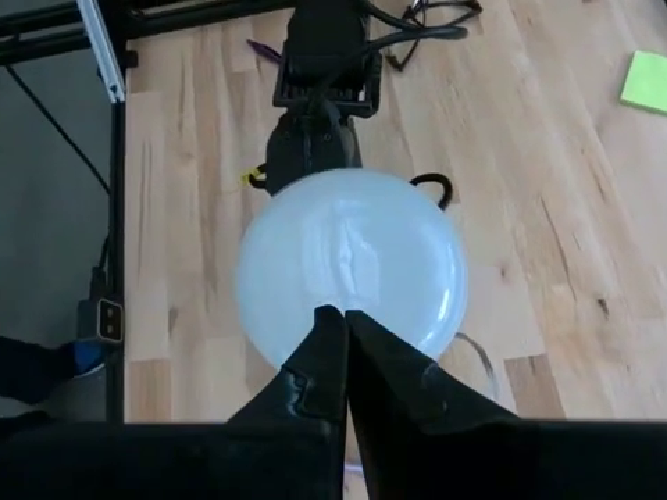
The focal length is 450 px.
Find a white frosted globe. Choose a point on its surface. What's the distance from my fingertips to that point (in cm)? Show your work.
Where the fingertips would meet: pixel (349, 328), depth ≈ 10.9 cm
White frosted globe: pixel (349, 245), depth ≈ 17.7 cm
Ahead = object depth - fingertip depth = 17.7 - 10.9 = 6.8 cm
Right of the fingertips ≈ 0.6 cm
Down from the fingertips ≈ -2.1 cm
Straight-line distance = √(ahead² + right² + down²) = √(6.8² + 0.6² + (-2.1)²) = 7.1 cm
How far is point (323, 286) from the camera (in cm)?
17.3
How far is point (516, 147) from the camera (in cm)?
52.8
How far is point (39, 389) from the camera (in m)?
1.126
